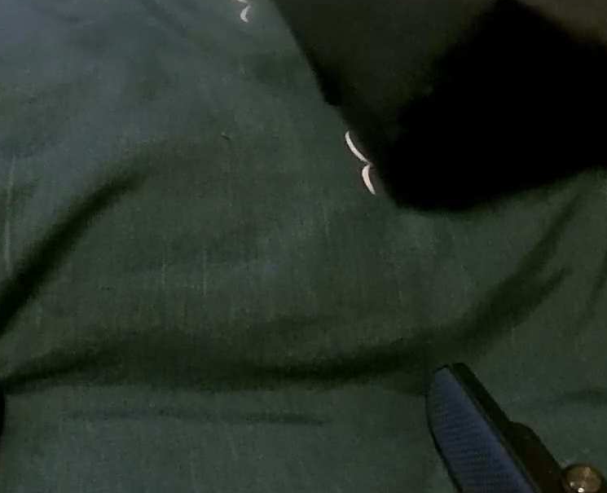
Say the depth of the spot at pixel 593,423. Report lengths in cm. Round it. Roughly 9 centimetres from the viewpoint.
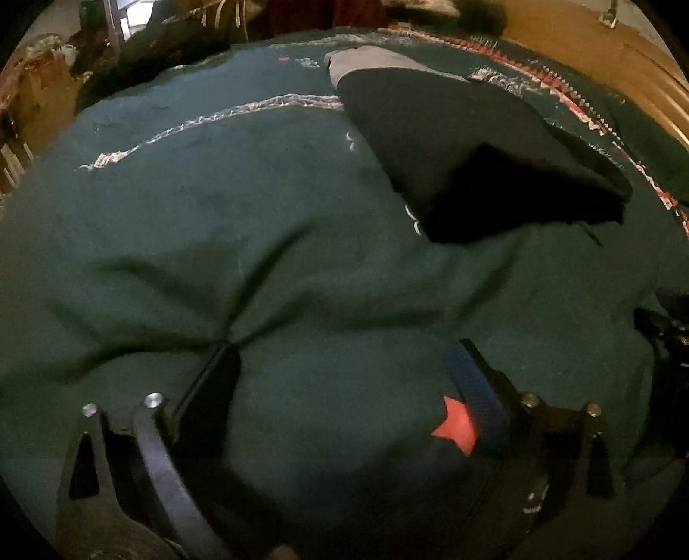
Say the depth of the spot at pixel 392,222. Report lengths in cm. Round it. Roughly 13 centimetres from the viewpoint.
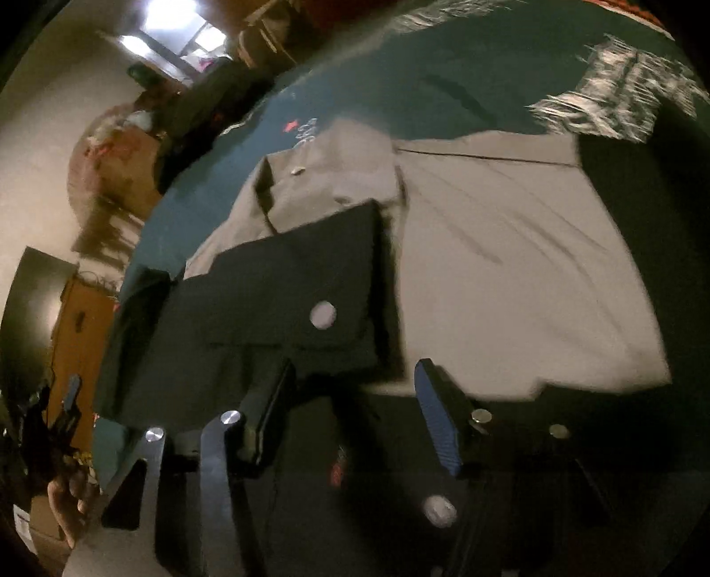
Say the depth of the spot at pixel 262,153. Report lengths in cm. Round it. Roughly 31 centimetres from the viewpoint.
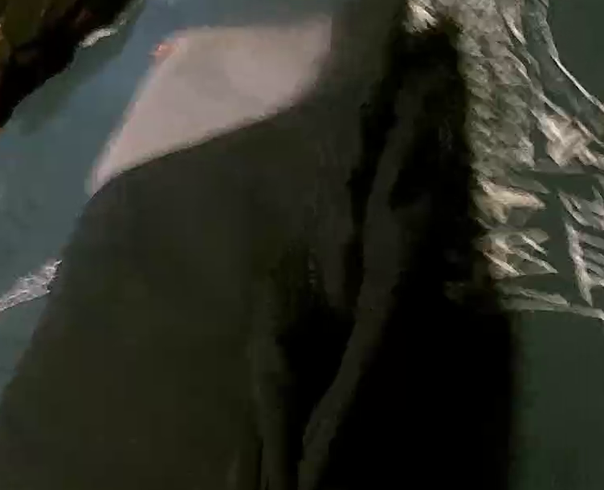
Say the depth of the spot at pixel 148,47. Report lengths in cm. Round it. Roughly 56 centimetres from the viewpoint.
